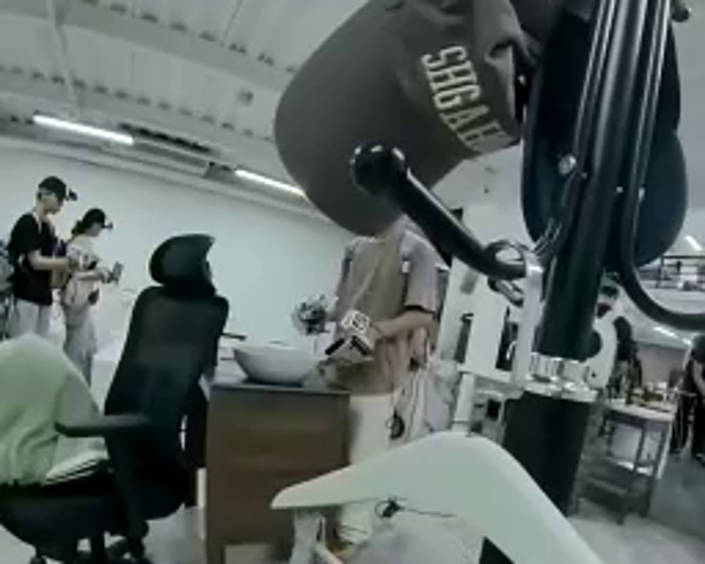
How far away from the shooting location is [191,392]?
132.1 cm

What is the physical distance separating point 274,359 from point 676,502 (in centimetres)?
297.0

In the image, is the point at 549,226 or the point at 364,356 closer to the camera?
the point at 549,226

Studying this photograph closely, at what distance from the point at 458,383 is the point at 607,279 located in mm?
4142

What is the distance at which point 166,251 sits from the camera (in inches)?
60.41

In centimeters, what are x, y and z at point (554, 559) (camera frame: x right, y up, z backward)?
(7.2, -10.8, -12.4)

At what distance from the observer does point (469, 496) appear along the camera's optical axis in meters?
0.165

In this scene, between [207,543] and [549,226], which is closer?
[549,226]

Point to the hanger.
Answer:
[450, 502]

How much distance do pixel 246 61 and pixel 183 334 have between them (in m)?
3.055

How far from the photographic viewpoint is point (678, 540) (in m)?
1.739

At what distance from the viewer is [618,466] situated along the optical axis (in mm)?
2374

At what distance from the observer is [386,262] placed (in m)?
1.690

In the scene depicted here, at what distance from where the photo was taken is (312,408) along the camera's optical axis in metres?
1.474

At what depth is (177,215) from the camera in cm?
542.5

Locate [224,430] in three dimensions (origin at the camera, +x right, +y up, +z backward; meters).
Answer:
(-0.438, -0.458, -1.377)

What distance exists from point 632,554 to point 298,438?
77.38 inches

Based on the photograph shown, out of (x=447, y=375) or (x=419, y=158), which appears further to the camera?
(x=447, y=375)
